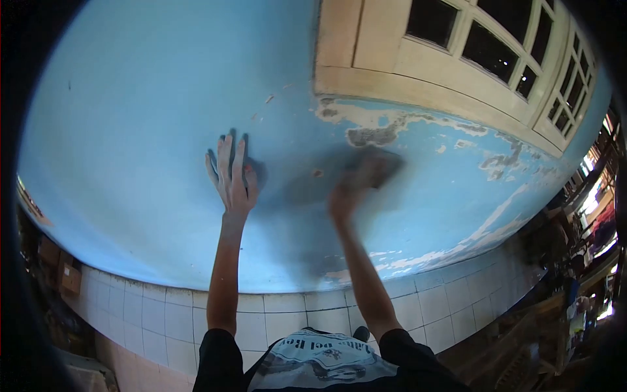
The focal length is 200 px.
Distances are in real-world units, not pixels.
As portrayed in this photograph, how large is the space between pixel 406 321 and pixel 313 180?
1.466 m

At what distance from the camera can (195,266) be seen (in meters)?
1.163

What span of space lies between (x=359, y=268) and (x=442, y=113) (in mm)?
338

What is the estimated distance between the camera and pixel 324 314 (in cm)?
131.8

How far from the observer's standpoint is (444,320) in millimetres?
1261

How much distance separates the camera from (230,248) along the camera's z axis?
0.351 metres

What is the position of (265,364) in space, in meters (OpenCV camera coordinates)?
(-0.114, 0.318, 0.282)

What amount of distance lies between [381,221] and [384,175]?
0.713 feet

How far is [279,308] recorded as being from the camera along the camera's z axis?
127.7 centimetres

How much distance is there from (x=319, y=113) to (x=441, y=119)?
0.224 m

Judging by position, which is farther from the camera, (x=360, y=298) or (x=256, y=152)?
(x=360, y=298)

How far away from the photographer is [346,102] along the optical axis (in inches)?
10.76

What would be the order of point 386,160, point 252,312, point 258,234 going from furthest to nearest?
point 252,312 > point 258,234 > point 386,160

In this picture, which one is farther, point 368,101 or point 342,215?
point 342,215

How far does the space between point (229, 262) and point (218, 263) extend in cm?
2.2

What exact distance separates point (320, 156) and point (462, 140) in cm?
31.2

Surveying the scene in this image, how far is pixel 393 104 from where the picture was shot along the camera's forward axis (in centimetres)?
27.9

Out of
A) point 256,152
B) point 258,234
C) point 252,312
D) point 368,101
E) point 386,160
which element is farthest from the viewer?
point 252,312

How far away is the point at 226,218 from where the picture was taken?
356mm

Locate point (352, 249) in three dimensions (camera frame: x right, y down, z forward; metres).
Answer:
(0.056, 0.098, 0.389)

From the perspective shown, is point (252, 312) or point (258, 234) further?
point (252, 312)

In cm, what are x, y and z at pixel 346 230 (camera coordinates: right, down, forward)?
(4.5, 6.0, 40.0)

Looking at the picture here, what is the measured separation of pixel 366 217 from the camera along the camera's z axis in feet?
1.763
